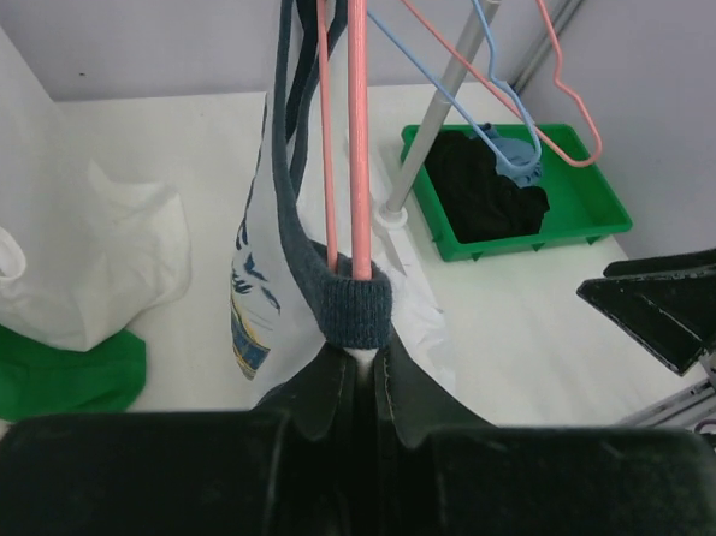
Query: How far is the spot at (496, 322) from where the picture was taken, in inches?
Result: 27.6 in
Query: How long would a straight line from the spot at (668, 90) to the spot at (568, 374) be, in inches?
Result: 20.0 in
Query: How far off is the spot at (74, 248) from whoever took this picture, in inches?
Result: 19.6 in
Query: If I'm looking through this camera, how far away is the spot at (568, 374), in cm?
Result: 68.7 cm
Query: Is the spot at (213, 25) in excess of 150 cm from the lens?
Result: no
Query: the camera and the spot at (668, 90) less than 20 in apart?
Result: no
